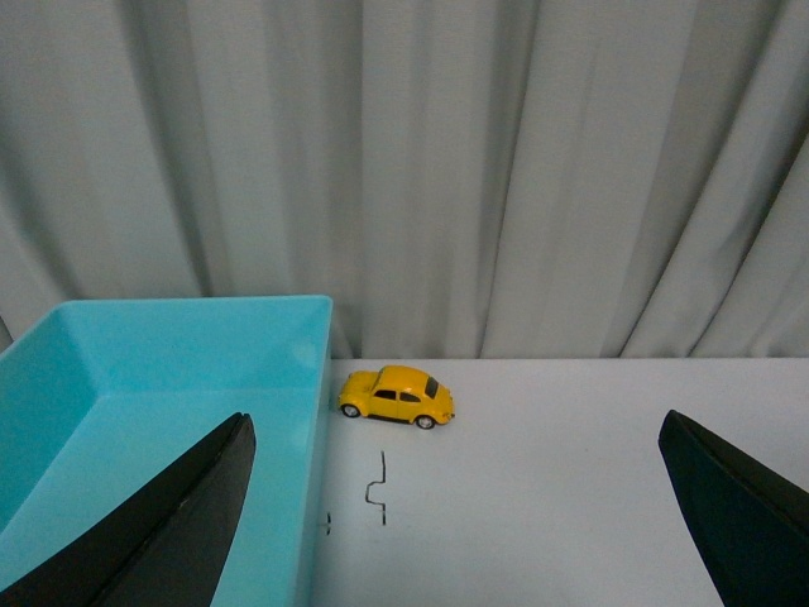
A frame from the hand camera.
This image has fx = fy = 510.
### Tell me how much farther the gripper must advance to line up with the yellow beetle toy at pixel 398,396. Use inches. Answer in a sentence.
The along-axis distance from the fingertips to the yellow beetle toy at pixel 398,396 works out to 10.6 in.

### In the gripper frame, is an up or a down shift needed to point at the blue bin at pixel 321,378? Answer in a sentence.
In the gripper's frame, pointing straight at the blue bin at pixel 321,378 requires the gripper to move down.

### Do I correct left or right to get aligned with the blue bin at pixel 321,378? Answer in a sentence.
With the gripper as reference, the blue bin at pixel 321,378 sits to the left.

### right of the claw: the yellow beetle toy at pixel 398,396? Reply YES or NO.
NO

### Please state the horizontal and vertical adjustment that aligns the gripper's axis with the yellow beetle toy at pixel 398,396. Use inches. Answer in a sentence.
The in-plane displacement from the gripper axis to the yellow beetle toy at pixel 398,396 amounts to 0.5 in to the left and 8.5 in down.

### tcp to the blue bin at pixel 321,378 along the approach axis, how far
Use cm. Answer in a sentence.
Projected onto the approach axis, the distance from the fingertips to the blue bin at pixel 321,378 comes to 21.2 cm.

